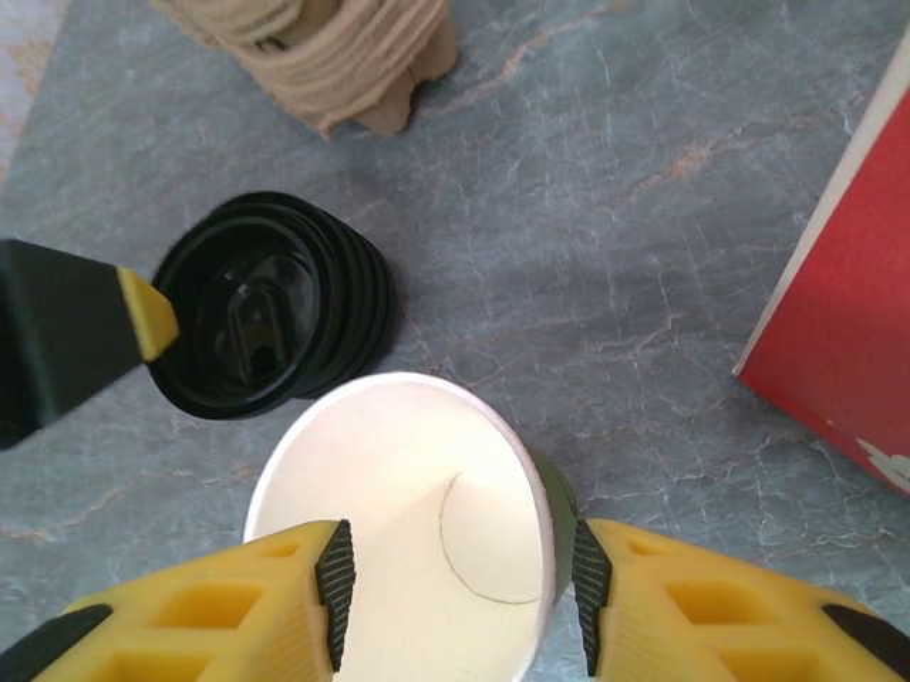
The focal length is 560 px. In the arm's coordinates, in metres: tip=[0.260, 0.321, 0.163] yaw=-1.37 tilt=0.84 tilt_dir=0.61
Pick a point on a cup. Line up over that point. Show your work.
Cup: pixel (413, 524)
Spot straight below the gripper: (531, 534)
Offset right in the picture: about -0.073 m
Offset up in the picture: about -0.001 m
Picture right, in the arm's axes = (cos(yaw), sin(yaw)) = (cos(-1.37), sin(-1.37)) = (0.199, -0.980)
Picture up, in the arm's axes = (-sin(yaw), cos(yaw)) = (0.980, 0.199)
Move = offset right * picture right + offset up * picture up = -0.073 * (0.199, -0.980) + (-0.001) * (0.980, 0.199) = (-0.016, 0.071) m
Target = tip + move = (0.260, 0.321) + (-0.016, 0.071) = (0.244, 0.392) m
Distance to move = sqrt((-0.016)^2 + 0.071^2) = 0.073 m
Lined up already (within 0.02 m)? 0.073 >= 0.02, so no
